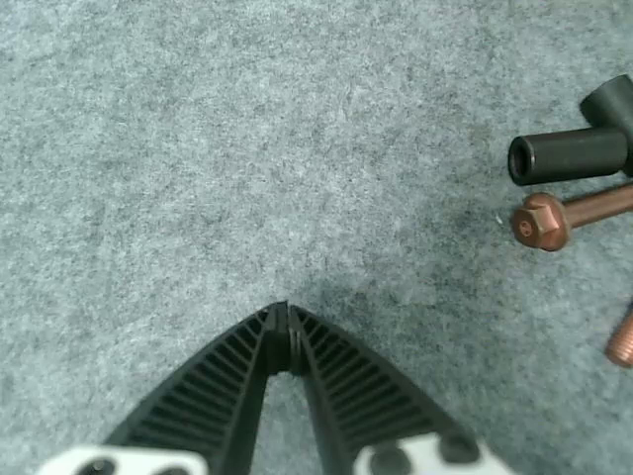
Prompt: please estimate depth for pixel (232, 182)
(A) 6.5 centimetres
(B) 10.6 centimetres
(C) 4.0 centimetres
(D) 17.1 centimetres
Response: (D) 17.1 centimetres

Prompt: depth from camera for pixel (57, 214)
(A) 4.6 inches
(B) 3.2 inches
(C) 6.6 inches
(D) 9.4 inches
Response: (C) 6.6 inches

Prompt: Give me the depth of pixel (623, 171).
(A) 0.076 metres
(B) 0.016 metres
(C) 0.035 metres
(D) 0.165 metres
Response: (D) 0.165 metres

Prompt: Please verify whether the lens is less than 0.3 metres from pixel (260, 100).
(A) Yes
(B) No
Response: (A) Yes

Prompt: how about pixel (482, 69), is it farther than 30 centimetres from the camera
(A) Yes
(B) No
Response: (B) No

